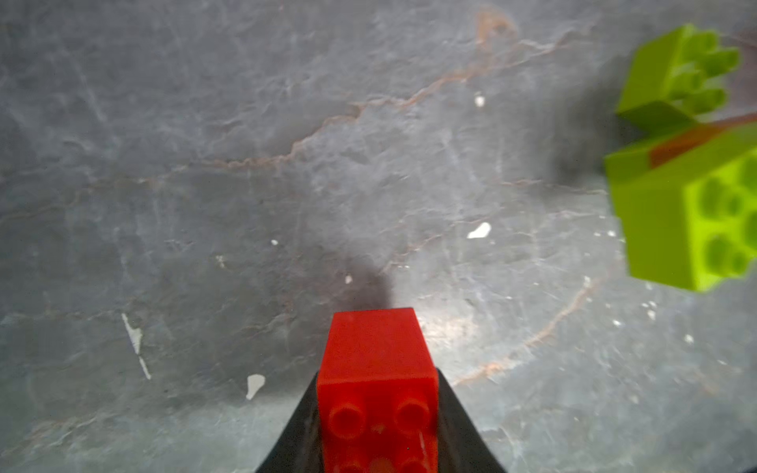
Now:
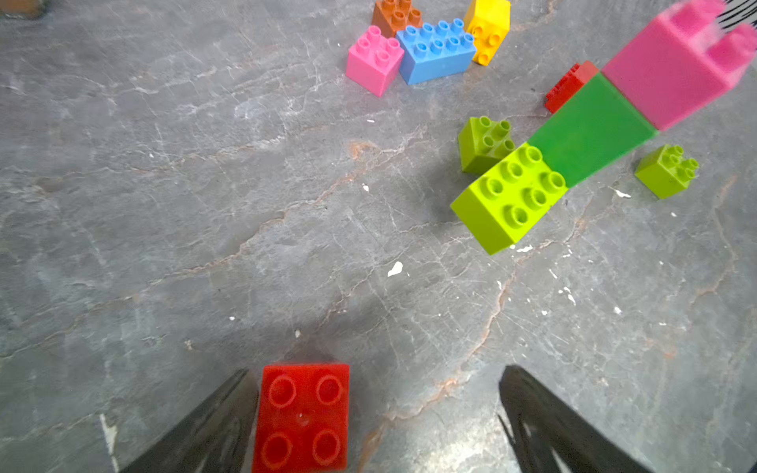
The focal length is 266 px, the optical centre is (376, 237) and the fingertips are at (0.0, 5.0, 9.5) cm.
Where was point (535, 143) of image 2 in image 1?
out of view
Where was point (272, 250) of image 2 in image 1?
[334, 163]
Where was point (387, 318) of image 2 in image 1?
[451, 287]
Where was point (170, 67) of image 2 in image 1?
out of view
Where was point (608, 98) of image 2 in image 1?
out of view
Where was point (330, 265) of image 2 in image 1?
[403, 205]
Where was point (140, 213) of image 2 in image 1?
[150, 48]
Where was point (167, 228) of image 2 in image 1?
[192, 86]
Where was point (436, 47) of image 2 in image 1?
out of view
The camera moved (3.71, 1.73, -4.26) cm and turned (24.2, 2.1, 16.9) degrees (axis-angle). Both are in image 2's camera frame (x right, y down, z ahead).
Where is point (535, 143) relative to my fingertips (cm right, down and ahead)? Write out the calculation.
Same point in image 1: out of view, so can't triangulate
Estimated depth ≈ 13.6 cm
Right of the camera ≈ 8.1 cm
Down from the camera ≈ -4.5 cm
Offset = (right, down, depth) - fingertips = (8.1, -4.5, 13.6) - (0.0, 5.0, 9.5) = (8.1, -9.5, 4.1) cm
Between the fingers? no
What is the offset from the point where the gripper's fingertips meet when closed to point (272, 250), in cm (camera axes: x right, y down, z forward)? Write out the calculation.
Same point in image 1: (334, 163)
Lens distortion: small
Corrected for the turn = (334, 163) rotated by (-24.2, -2.1, -16.9) degrees = (322, 293)
Disparity in x = 322 - 272 = 50 px
Pixels from centre = 322 - 376 = -54 px
Depth = (focal length · move right - pixels from centre · move ahead) / disparity = (266 · 3.71 - (-54) · (-4.26)) / 50 = (986.86 - 230.04) / 50 = 756.82 / 50 = 15.1 cm
Right of the camera = (x - centre x) · depth / focal length = (272 - 376) · 15.1 / 266 = -5.9 cm
Down from the camera = (y - centre y) · depth / focal length = (250 - 237) · 15.1 / 266 = 0.7 cm
Offset = (right, down, depth) - fingertips = (-5.9, 0.7, 15.1) - (0.0, 5.0, 9.5) = (-5.9, -4.3, 5.6) cm
Between the fingers? no
